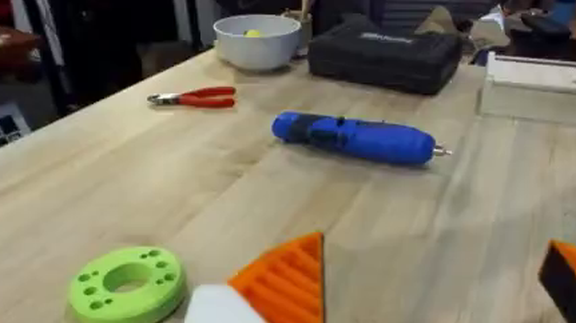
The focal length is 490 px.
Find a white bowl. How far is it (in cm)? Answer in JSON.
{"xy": [259, 54], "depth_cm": 81.7}
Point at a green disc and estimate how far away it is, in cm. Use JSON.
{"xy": [128, 286], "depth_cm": 41.2}
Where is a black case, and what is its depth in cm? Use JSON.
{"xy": [357, 54], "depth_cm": 79.3}
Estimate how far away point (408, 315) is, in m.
0.394
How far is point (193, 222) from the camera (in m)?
0.494
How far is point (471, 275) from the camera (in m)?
0.434
